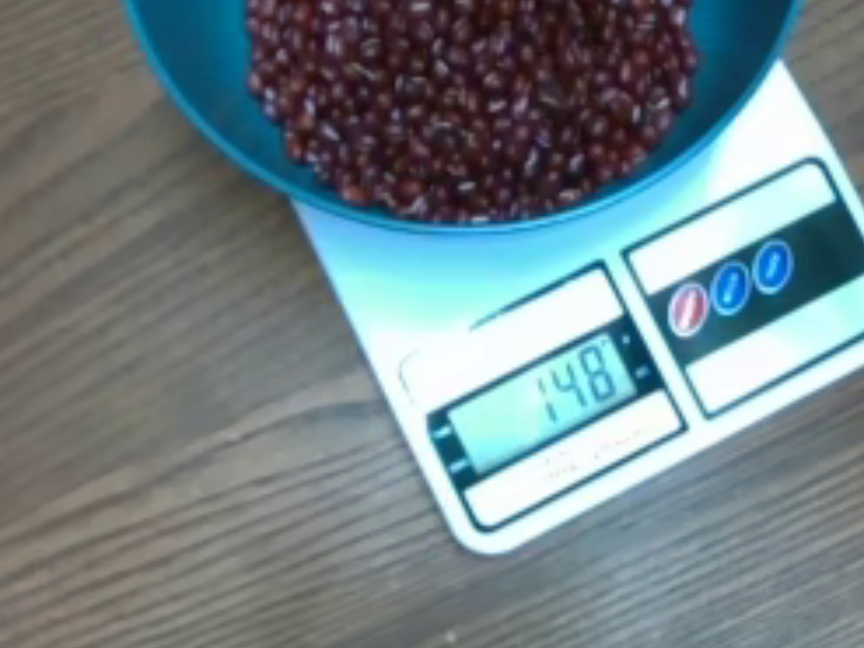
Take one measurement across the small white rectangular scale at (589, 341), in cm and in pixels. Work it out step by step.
Actual size ≈ 15.3 cm
Opposite edges: (381, 390), (838, 161)
Size in pixels = √((838 - 381)² + (390 - 161)²) = 511 px
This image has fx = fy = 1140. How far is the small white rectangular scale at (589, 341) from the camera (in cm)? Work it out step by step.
Depth = focal length × actual size / size in pixels = 1140 × 15.3 / 511 = 34.1 cm
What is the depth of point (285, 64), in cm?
31.7
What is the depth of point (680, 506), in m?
0.342
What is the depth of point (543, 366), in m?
0.332
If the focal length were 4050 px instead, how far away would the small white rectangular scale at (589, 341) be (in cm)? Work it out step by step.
Depth = focal length × actual size / size in pixels = 4050 × 15.3 / 511 = 121.3 cm
